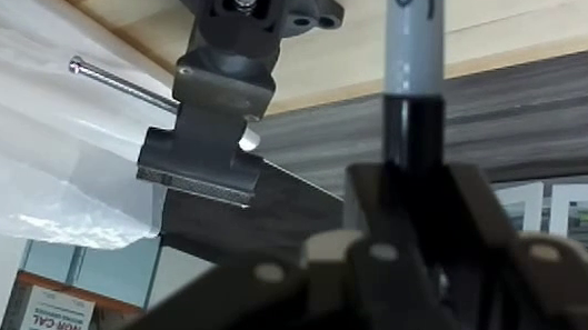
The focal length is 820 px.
sensor-to-point at 301,168 distance (cm) = 362.5
the point at 168,79 to the point at 506,289 depth separation (cm) = 61.8
the point at 67,266 distance from lens (cm) = 454.2
the point at 364,145 depth estimate (cm) = 324.3
